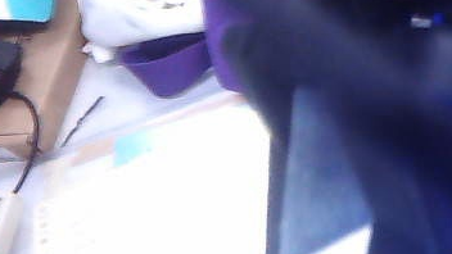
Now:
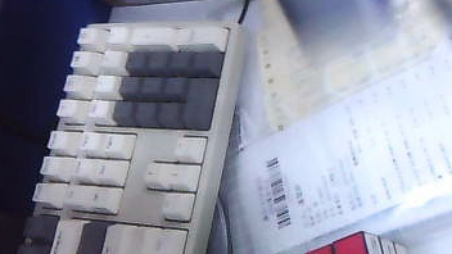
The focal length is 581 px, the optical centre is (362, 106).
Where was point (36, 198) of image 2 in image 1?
out of view
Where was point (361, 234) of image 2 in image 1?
out of view
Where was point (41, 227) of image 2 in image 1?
out of view
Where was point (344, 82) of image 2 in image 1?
out of view
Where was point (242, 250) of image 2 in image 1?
out of view
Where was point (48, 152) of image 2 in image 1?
out of view
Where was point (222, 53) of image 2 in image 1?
out of view
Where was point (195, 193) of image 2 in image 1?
out of view
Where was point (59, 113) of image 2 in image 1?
out of view
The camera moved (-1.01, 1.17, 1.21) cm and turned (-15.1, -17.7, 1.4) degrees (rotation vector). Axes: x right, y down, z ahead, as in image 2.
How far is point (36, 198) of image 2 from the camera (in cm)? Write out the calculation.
Match in image 1: out of view, so can't triangulate
Estimated depth ≈ 41.3 cm
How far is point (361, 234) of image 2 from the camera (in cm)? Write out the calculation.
Match in image 1: out of view, so can't triangulate
Estimated depth ≈ 30.1 cm
